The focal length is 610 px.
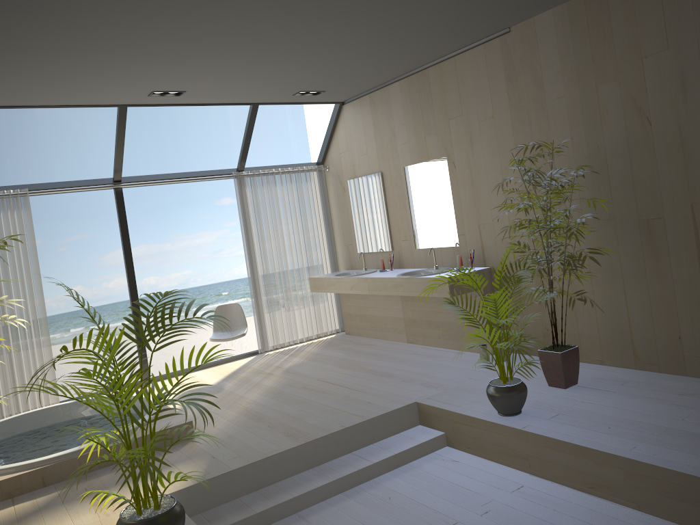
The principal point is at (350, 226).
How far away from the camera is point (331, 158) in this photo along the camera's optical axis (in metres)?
7.43

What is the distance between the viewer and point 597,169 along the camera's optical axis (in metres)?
4.47

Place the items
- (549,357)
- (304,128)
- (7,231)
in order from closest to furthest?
(549,357) → (7,231) → (304,128)

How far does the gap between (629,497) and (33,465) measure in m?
3.47

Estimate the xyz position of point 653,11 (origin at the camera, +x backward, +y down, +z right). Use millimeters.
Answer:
(-3991, -1413, 2004)

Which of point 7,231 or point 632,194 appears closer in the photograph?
point 632,194

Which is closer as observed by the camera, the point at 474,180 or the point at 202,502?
the point at 202,502

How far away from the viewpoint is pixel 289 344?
7.06 meters

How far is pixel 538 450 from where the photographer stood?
11.5 feet

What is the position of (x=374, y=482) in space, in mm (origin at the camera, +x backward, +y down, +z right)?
(-3766, 1598, 151)

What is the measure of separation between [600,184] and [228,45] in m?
2.91

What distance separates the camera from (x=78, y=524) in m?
3.17

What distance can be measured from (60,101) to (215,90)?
133 cm

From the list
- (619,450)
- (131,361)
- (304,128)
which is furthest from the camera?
(304,128)

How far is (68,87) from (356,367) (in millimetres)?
3470

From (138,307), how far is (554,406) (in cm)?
425

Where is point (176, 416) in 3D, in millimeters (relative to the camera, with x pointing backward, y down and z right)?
(-4461, 1404, -1277)

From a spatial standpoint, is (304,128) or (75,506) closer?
(75,506)

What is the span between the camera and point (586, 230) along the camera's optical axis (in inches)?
181

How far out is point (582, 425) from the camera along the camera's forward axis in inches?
139

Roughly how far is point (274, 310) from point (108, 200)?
10576 millimetres

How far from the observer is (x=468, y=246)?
567cm

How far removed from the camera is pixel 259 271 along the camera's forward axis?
22.8 ft
